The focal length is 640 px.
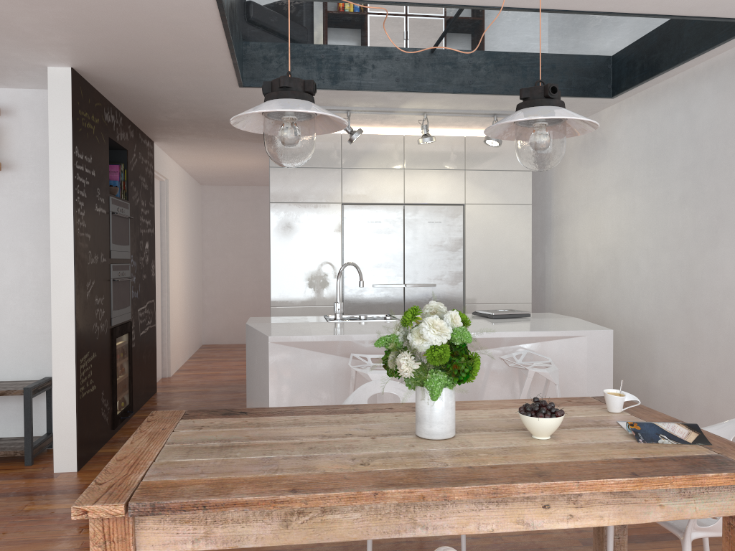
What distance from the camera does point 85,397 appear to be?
413cm

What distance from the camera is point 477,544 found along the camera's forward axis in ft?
9.60

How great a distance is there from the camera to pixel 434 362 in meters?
2.00

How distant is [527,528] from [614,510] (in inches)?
9.7

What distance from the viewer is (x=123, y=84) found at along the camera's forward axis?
4.29m

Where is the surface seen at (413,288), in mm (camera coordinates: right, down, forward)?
(413, 114, 5773)

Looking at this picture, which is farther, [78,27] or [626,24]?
[626,24]

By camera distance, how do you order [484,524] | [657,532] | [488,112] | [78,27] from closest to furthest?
[484,524] → [657,532] → [78,27] → [488,112]

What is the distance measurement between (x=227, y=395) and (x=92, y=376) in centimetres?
204

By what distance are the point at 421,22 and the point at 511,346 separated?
6.92 feet

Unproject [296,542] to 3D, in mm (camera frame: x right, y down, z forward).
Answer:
(-181, 677, 1617)

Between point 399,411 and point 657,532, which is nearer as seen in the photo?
point 399,411

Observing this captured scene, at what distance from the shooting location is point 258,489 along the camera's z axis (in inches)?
63.0

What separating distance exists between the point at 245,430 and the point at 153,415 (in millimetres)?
451

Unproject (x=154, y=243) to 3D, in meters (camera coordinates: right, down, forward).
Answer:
(-2.12, -0.32, 6.35)

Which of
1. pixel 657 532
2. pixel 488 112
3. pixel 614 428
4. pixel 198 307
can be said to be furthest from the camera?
pixel 198 307

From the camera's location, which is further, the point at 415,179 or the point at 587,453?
the point at 415,179

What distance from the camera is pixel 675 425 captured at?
2086 millimetres

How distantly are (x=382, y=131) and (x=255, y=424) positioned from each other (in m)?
4.07

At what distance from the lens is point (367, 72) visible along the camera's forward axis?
4.44 meters

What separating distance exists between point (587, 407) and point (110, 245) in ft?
12.0

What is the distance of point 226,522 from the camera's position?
1593 mm

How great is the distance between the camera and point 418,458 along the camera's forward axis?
72.9 inches
